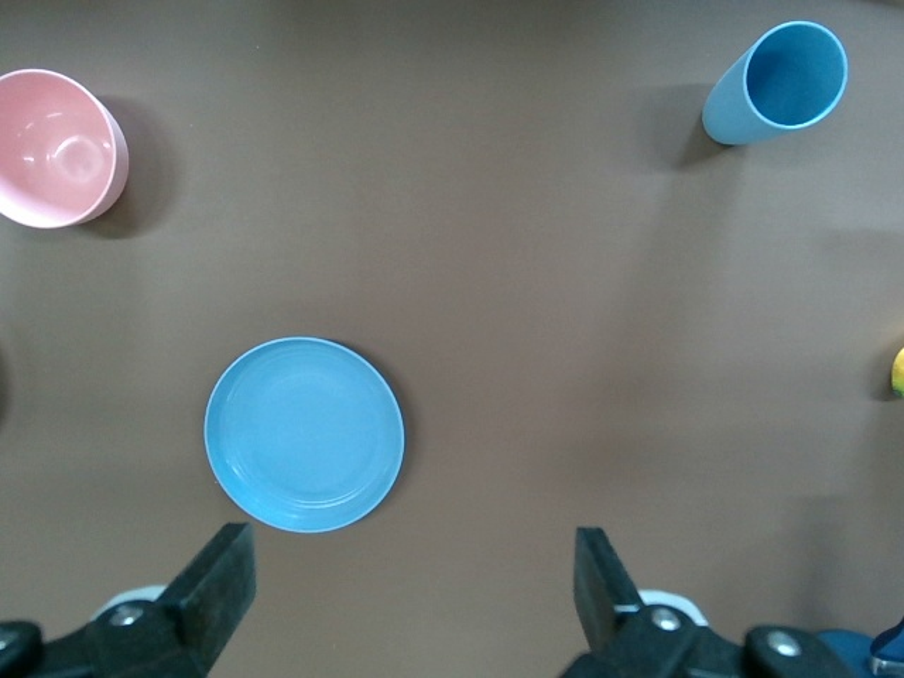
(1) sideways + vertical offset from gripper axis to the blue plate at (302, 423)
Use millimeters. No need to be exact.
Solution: left by 141, down by 69
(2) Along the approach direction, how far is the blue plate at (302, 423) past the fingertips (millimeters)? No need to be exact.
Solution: 389
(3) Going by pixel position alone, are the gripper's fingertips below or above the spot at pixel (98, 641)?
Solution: above
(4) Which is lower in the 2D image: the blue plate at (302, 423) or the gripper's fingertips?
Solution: the gripper's fingertips
